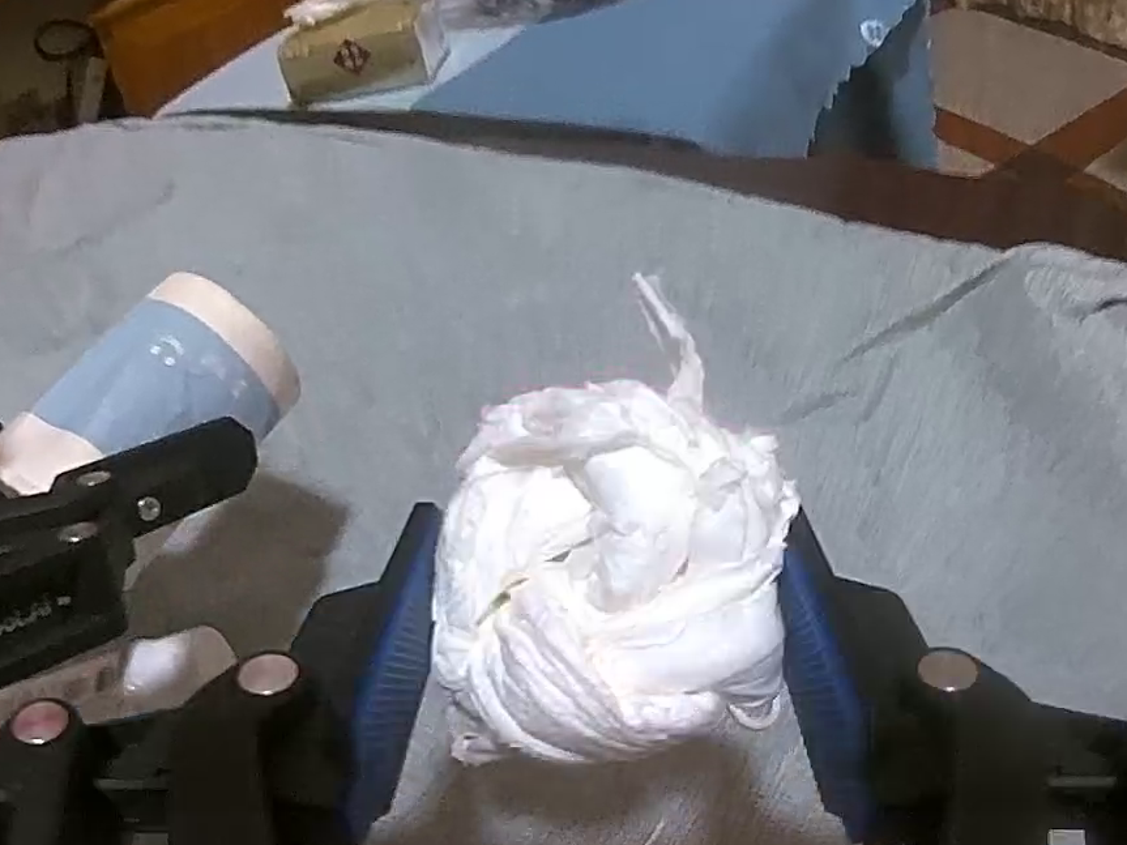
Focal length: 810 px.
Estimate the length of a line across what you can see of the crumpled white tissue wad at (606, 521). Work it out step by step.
True span ≈ 4.9 cm
Endpoints: (443, 518), (795, 525)
Span in pixels = √((795 - 443)² + (525 - 518)²) = 352 px
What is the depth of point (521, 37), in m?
0.630
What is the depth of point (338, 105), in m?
0.576
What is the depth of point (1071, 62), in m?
1.614
